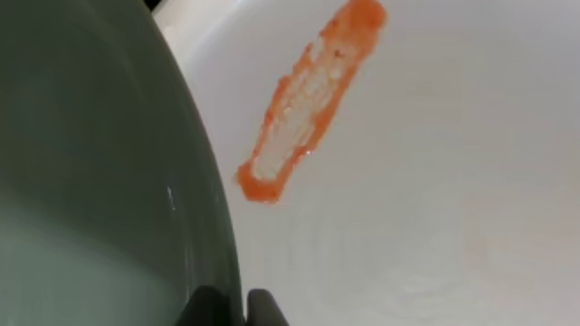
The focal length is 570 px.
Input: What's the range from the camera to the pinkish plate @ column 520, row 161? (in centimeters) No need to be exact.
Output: 17 cm
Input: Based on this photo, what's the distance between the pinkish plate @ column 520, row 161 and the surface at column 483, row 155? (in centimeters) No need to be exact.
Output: 1 cm
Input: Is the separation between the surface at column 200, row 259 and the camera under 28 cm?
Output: yes
